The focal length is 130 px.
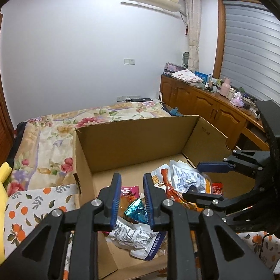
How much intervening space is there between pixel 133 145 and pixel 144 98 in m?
2.30

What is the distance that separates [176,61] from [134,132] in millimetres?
2545

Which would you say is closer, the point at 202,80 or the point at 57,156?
the point at 57,156

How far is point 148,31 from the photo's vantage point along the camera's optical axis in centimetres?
162.9

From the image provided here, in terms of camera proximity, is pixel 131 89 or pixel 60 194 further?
pixel 131 89

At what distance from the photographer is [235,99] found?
118.2cm

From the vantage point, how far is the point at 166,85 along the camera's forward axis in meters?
2.21

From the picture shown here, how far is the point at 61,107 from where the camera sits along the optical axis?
1803mm

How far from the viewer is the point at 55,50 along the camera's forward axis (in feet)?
4.07

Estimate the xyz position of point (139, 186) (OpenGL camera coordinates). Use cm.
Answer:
(-0.1, -10.5, -28.4)

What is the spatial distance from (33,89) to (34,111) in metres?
0.38

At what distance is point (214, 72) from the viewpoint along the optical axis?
165.3 centimetres

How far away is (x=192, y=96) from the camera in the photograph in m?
1.71

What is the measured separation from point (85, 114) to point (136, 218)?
1.17m

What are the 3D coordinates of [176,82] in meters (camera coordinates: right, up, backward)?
(0.601, 0.933, -1.948)

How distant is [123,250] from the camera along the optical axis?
0.17 m

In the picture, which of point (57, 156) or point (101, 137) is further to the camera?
point (57, 156)
